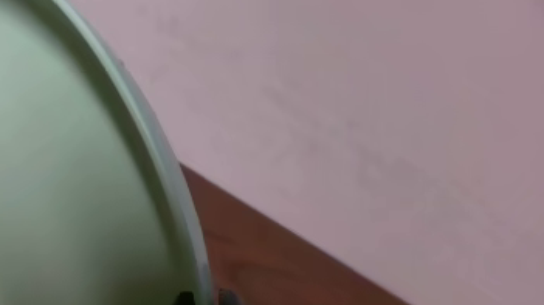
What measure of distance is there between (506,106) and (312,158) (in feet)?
0.612

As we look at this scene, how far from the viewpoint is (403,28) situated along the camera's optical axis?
47.1 centimetres

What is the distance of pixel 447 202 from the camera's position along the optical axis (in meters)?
0.554

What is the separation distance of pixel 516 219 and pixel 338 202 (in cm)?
17.7

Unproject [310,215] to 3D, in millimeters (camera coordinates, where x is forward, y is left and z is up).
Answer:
(589, -42, -73)

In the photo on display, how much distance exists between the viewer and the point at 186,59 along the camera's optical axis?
51.1 cm

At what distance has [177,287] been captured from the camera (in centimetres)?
10.0

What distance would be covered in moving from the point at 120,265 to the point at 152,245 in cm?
1.0

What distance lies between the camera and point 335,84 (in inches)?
19.82

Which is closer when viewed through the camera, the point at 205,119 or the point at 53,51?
the point at 53,51

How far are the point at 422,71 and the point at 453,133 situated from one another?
0.236ft

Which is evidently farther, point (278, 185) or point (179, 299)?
point (278, 185)

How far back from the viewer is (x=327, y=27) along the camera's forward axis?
477 mm

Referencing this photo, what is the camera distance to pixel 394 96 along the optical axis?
1.648ft

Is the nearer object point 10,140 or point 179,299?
point 179,299

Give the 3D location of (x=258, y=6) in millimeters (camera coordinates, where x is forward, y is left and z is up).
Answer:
(475, 15, 137)

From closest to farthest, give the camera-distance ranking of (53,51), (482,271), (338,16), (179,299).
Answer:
(179,299)
(53,51)
(338,16)
(482,271)

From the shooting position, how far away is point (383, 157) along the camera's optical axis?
1.761ft

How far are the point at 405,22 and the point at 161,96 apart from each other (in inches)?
9.98

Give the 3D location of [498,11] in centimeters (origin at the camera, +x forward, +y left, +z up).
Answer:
(45.8, -19.0, 12.1)

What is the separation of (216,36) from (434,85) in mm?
212

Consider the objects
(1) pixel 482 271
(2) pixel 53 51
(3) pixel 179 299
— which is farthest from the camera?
(1) pixel 482 271

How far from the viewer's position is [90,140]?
10.5 cm
